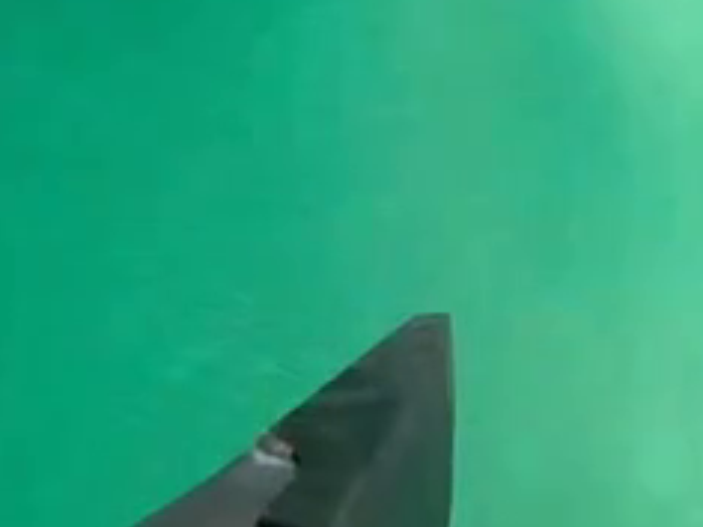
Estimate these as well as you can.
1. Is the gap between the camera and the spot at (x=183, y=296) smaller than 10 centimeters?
No.
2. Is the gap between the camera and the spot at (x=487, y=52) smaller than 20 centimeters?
No.
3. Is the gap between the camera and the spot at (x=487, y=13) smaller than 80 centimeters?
Yes.
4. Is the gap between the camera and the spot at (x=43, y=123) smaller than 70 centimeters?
Yes.
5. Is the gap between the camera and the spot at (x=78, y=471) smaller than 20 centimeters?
No.
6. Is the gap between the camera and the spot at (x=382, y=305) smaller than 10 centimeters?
No.
